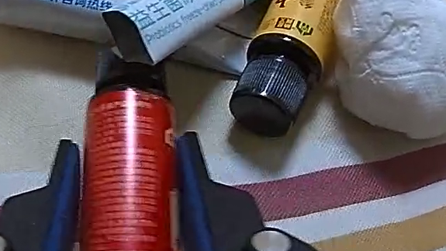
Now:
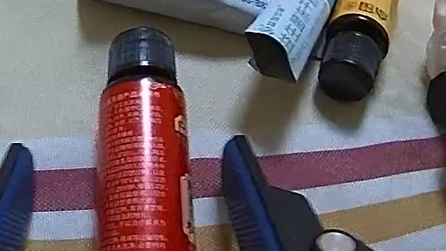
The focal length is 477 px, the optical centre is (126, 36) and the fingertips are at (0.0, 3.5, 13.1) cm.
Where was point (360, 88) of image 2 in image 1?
[283, 123]
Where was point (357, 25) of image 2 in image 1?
[278, 46]
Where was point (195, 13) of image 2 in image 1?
[100, 35]
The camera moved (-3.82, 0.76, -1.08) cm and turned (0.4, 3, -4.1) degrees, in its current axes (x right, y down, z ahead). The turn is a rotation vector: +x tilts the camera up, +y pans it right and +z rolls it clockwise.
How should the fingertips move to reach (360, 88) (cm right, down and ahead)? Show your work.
In image 1: (283, 123)
Lens distortion: too large to triangulate
Estimated depth ≈ 13.7 cm
Right of the camera ≈ 7.4 cm
Down from the camera ≈ 1.6 cm
Offset = (right, down, depth) - fingertips = (7.4, 1.6, 13.7) - (0.0, 3.5, 13.1) = (7.4, -1.9, 0.6) cm
Between the fingers? no
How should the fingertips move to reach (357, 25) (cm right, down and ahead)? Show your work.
In image 1: (278, 46)
Lens distortion: too large to triangulate
Estimated depth ≈ 14.3 cm
Right of the camera ≈ 7.5 cm
Down from the camera ≈ -0.4 cm
Offset = (right, down, depth) - fingertips = (7.5, -0.4, 14.3) - (0.0, 3.5, 13.1) = (7.5, -3.9, 1.2) cm
Between the fingers? no
